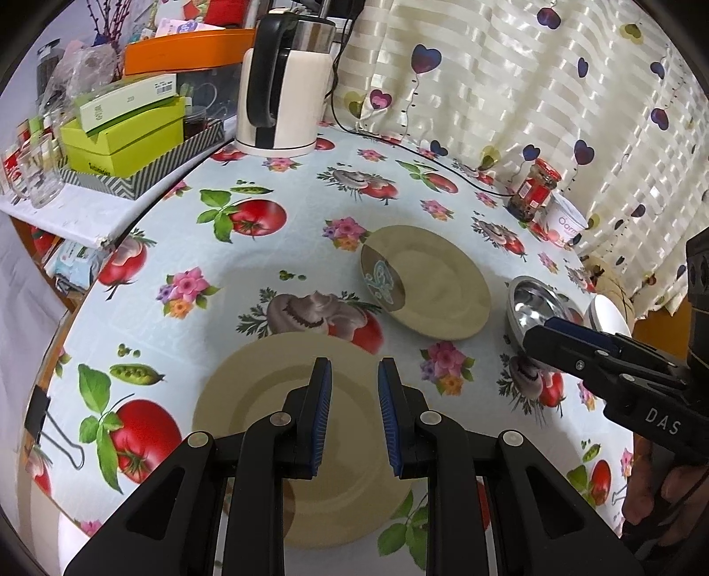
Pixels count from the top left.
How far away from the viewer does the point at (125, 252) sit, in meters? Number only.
0.211
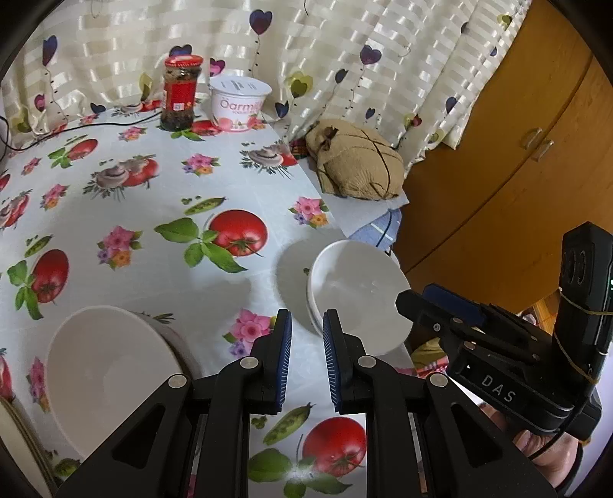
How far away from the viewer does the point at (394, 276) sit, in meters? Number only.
0.233
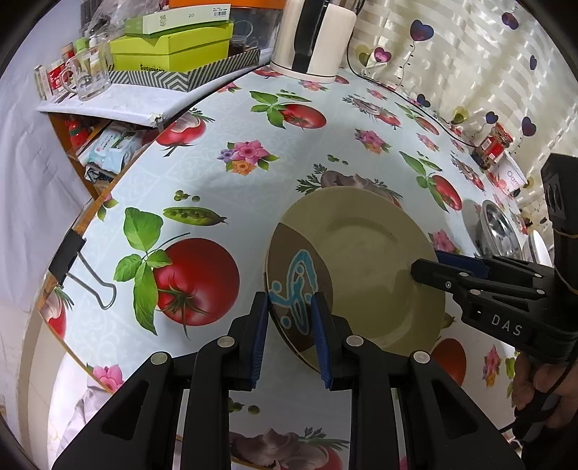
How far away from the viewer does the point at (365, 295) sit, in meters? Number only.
0.149
